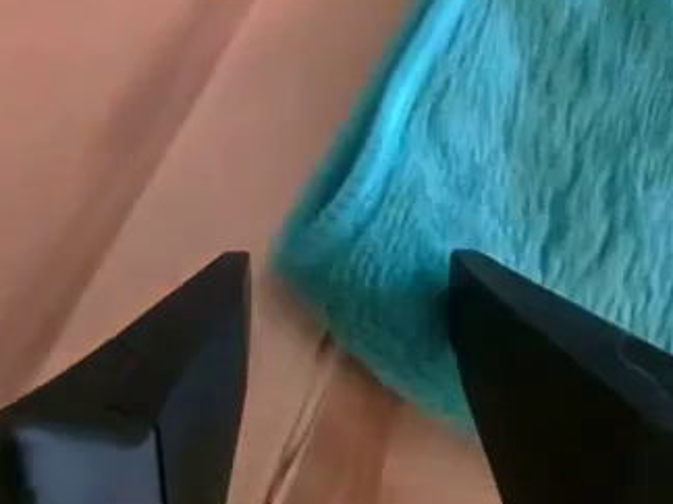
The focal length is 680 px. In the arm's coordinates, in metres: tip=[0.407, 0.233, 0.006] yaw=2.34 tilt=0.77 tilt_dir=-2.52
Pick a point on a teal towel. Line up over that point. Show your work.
Teal towel: at (649, 123)
Where the gripper would land: (338, 288)
Gap right in the image ≈ 0.068 m
Gap up in the image ≈ 0.037 m
Image right, in the arm's axes = (cos(yaw), sin(yaw)) = (cos(2.34), sin(2.34)) = (-0.696, 0.718)
Image up, in the arm's axes = (-sin(yaw), cos(yaw)) = (-0.718, -0.696)
Move = gap right × image right + gap up × image up = 0.068 × (-0.696, 0.718) + 0.037 × (-0.718, -0.696) = (-0.074, 0.023) m
New position = tip + move = (0.407, 0.233) + (-0.074, 0.023) = (0.333, 0.256) m
Length of the move = √((-0.074)² + 0.023²) = 0.077 m
Lined up before moving (within 0.02 m)? 0.077 ≥ 0.02, so no
